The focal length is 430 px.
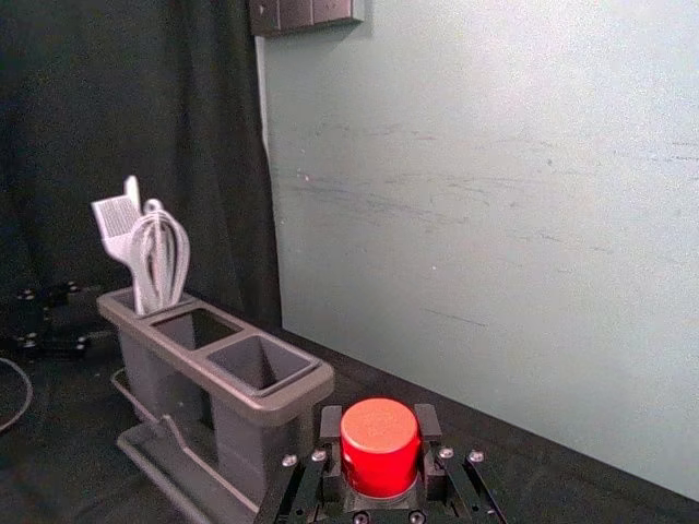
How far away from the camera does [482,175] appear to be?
71.8cm

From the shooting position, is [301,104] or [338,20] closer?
[338,20]

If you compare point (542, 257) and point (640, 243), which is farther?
point (542, 257)

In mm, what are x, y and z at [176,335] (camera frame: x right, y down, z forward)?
(-138, 58, 342)

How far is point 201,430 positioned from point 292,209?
666mm

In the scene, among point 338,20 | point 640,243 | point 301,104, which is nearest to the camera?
point 640,243

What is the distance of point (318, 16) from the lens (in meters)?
0.78

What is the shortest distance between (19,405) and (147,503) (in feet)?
0.78

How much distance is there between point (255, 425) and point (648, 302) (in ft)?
2.00

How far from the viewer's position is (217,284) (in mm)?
1065

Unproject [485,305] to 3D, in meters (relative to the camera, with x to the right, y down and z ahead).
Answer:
(0.247, 0.076, 0.777)

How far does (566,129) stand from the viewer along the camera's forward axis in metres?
0.62

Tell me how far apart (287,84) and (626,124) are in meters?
0.64

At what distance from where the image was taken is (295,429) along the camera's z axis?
26.1 centimetres

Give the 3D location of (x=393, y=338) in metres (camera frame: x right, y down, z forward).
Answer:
(0.097, 0.164, 0.929)

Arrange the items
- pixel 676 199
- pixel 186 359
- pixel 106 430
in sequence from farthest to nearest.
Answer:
pixel 676 199
pixel 106 430
pixel 186 359

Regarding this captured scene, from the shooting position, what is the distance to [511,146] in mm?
676

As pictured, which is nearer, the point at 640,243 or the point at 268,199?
the point at 640,243

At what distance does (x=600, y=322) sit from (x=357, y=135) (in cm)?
54.0

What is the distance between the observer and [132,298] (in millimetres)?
386

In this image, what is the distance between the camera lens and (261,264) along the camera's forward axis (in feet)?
3.45

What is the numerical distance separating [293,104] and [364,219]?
299mm

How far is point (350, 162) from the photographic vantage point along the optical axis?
2.877 ft
